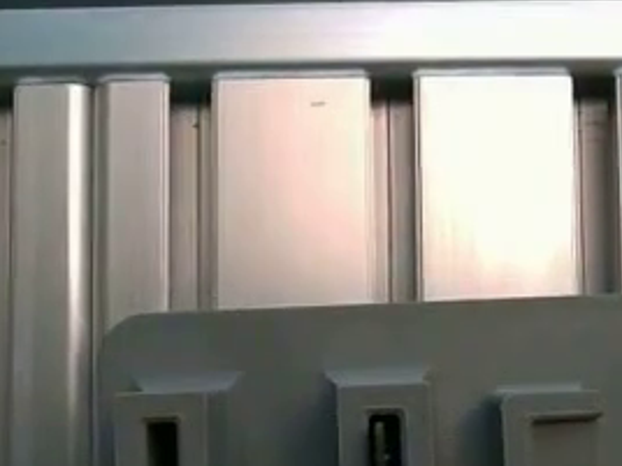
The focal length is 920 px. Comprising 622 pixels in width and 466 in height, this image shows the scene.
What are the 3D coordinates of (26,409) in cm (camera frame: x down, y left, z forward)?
(3.4, 5.5, 17.5)

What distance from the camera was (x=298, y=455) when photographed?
0.17 metres

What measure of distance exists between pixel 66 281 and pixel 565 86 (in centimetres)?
10.5

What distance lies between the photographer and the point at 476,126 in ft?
0.60

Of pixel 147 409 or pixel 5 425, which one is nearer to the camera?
pixel 147 409

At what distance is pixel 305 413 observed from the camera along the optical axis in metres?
0.17

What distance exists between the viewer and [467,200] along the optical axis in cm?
18.0

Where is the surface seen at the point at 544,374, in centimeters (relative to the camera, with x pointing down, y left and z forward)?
(2.6, -4.3, 16.9)

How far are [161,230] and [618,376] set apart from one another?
91mm

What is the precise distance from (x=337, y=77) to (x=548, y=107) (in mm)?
42

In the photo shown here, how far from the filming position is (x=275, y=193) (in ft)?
0.59

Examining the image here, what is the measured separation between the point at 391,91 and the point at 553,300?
0.171 ft

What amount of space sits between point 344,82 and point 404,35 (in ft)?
0.05

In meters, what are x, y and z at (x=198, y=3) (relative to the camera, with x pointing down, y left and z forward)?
(-0.046, 0.023, 0.189)

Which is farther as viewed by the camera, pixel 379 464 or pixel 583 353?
pixel 583 353

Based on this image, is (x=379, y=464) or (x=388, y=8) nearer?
(x=379, y=464)

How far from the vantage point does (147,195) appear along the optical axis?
18.2cm

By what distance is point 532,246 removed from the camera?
0.18 metres

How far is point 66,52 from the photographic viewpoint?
0.608 feet

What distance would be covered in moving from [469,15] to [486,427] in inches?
3.18

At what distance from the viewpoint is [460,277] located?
0.18 metres
